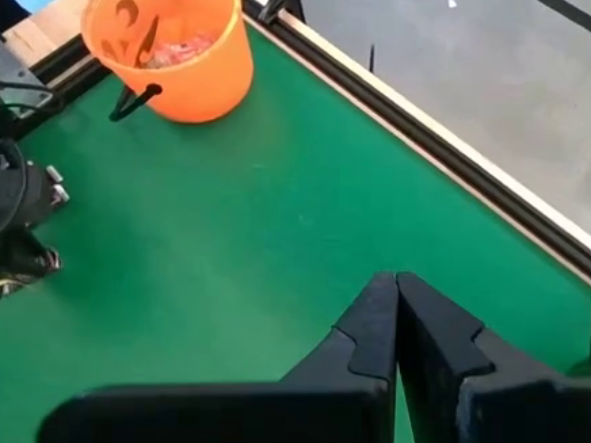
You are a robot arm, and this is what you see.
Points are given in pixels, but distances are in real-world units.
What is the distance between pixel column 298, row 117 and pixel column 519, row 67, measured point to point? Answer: 135.6cm
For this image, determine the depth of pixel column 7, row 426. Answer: 50.4cm
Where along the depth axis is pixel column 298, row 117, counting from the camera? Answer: 59.0cm
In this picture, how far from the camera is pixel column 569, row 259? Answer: 46.1cm
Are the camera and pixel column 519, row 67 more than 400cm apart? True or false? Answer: false
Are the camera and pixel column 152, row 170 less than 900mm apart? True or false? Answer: true
